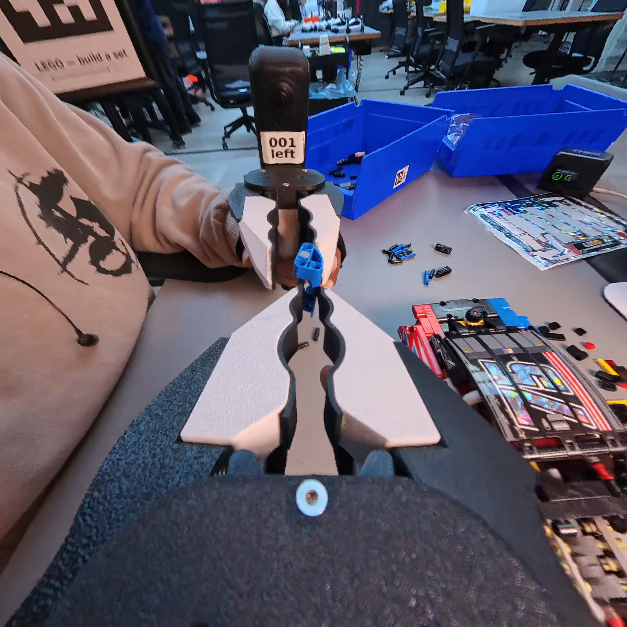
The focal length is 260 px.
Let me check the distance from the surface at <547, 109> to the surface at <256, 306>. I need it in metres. 0.800 m
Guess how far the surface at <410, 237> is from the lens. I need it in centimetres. 40.9 cm
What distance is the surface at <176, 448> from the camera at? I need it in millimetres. 61 mm
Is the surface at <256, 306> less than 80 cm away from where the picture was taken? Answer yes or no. yes
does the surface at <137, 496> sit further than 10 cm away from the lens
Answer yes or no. no
